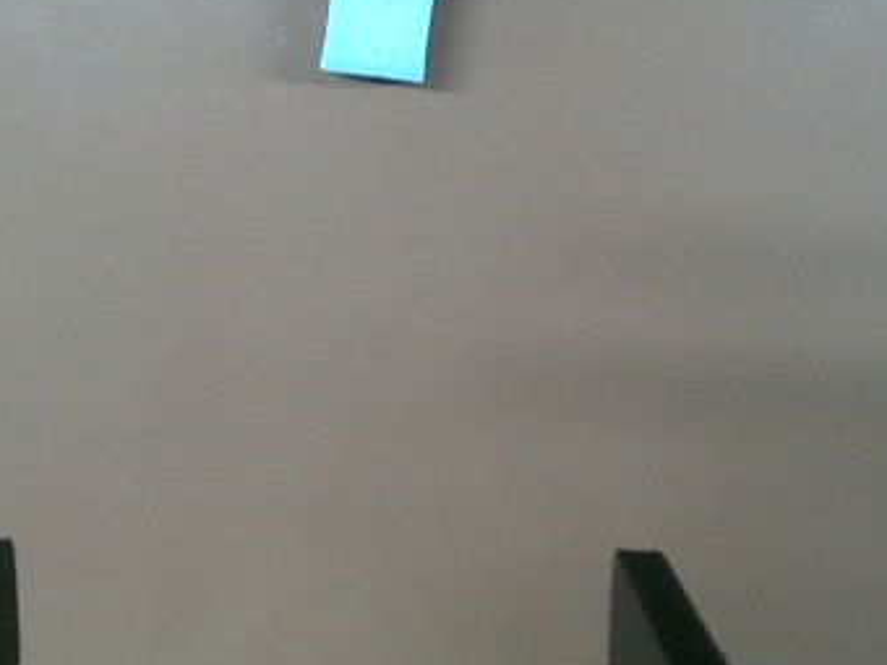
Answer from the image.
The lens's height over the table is 64.2 cm.
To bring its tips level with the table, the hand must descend 48.9 cm.
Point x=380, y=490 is 0.0 cm above the table.
